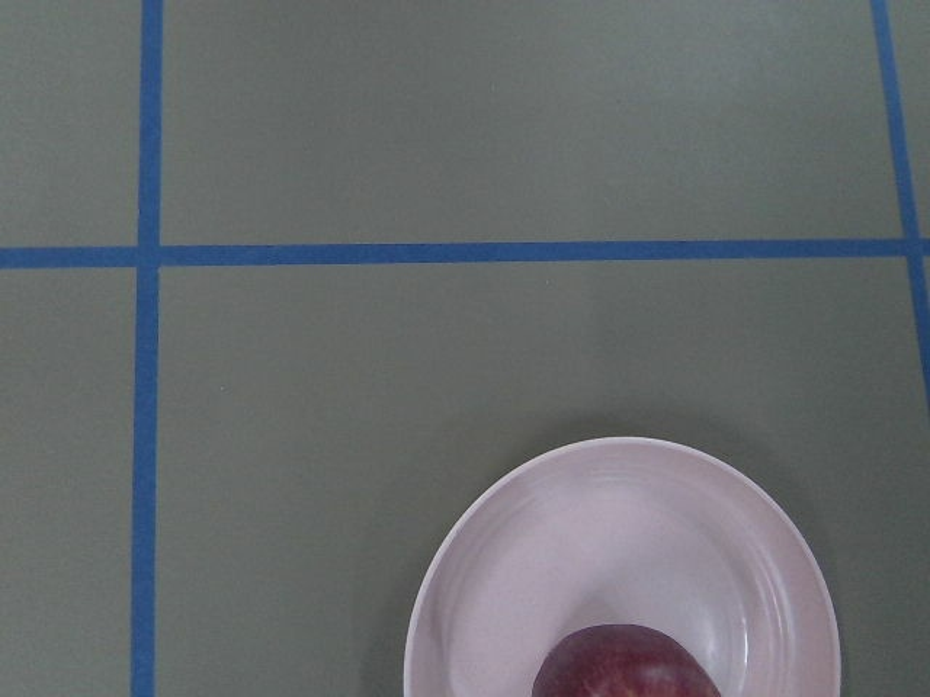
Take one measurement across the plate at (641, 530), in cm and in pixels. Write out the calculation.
Real span: about 18.0 cm
Edge pixels: (429, 567), (817, 567)
Span in the image = 817 - 429 = 388 px
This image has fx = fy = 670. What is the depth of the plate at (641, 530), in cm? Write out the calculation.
Depth = focal length * real span / span in the image = 670 * 18.0 / 388 = 31.1 cm
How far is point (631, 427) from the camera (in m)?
0.338
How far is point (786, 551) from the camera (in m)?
0.317
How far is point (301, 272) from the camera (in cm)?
33.0
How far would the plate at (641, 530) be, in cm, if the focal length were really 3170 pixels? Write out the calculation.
Depth = focal length * real span / span in the image = 3170 * 18.0 / 388 = 147.1 cm
